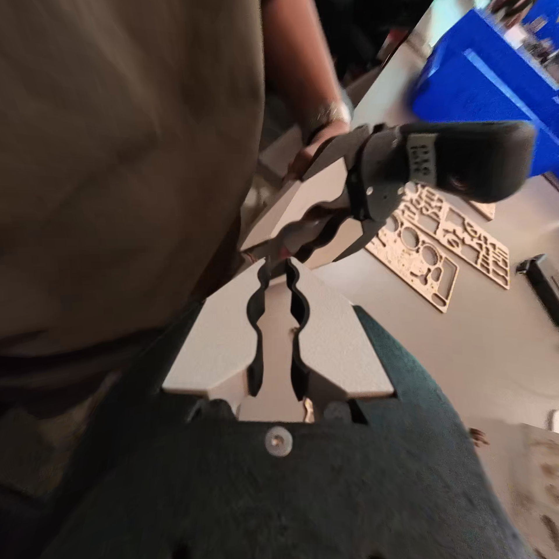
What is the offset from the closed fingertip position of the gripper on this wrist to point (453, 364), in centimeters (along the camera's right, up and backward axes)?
(23.4, -12.9, -16.3)

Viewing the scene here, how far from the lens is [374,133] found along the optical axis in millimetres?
180

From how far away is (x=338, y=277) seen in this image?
0.942 ft

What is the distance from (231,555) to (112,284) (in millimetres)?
183

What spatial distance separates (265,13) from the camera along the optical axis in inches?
9.65

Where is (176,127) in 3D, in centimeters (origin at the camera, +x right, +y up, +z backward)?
(-7.1, 10.4, -16.2)

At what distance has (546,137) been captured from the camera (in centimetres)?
39.3

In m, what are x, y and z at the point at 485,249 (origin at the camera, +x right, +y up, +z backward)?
(0.365, 0.053, -0.416)

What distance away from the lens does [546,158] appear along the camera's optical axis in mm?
416

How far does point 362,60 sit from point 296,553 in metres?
1.201

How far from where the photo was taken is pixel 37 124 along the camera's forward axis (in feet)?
0.322

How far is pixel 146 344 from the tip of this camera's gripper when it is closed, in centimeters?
15.9

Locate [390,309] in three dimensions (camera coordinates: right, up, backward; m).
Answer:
(0.143, -0.039, -0.302)

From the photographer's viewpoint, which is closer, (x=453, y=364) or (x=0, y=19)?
(x=0, y=19)

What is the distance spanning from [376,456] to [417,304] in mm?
324

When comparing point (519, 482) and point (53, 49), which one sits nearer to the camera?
point (53, 49)

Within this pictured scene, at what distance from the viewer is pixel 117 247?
16.1 centimetres

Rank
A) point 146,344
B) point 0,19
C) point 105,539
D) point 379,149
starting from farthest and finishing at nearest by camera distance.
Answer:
point 146,344 > point 379,149 > point 0,19 > point 105,539

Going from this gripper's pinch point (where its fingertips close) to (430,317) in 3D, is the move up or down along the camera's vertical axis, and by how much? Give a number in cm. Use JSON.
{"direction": "down", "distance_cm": 6.7}

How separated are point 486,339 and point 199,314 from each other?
441mm

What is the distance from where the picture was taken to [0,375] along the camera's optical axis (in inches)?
7.02

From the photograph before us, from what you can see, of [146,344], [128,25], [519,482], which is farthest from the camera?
[519,482]

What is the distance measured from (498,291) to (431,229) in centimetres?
16.1

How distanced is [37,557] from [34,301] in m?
0.152

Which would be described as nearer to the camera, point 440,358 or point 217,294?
point 217,294

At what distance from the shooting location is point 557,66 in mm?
733

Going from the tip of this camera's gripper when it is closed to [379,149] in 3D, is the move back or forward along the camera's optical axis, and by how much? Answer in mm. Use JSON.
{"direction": "forward", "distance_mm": 31}
